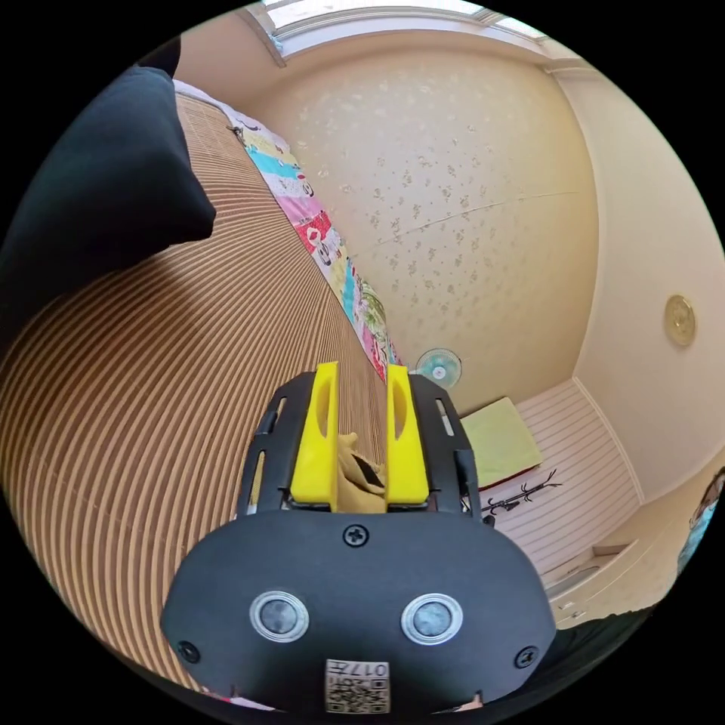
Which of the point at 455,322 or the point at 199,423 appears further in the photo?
the point at 455,322

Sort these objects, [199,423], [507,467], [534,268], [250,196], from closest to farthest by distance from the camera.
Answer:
[199,423] < [250,196] < [534,268] < [507,467]

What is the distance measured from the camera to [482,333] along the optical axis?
1.701 meters

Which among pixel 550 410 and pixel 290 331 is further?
pixel 550 410

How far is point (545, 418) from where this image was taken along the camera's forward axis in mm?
2107

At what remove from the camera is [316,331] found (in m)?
0.464

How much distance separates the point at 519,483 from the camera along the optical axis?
69.34 inches

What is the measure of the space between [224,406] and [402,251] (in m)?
1.418

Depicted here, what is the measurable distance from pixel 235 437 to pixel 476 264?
5.554ft

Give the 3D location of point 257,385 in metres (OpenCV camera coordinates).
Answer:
(-0.134, 0.019, 0.244)

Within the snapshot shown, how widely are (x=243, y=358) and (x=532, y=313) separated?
7.173 feet

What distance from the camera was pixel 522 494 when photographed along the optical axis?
164.0cm

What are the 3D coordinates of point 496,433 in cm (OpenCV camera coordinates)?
(144.8, 70.5, 206.3)

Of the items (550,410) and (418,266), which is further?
(550,410)

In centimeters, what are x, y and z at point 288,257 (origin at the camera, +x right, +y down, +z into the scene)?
(-18.2, -26.1, 43.7)

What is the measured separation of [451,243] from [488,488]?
2.368 meters

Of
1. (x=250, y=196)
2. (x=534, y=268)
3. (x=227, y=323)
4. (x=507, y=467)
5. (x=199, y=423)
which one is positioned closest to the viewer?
(x=199, y=423)

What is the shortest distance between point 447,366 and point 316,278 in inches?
49.48

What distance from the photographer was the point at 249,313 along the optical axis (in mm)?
266

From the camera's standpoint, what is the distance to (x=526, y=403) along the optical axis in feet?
7.768

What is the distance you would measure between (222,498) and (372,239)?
1.444 meters

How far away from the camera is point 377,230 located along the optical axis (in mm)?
1189

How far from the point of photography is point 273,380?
27.4 centimetres
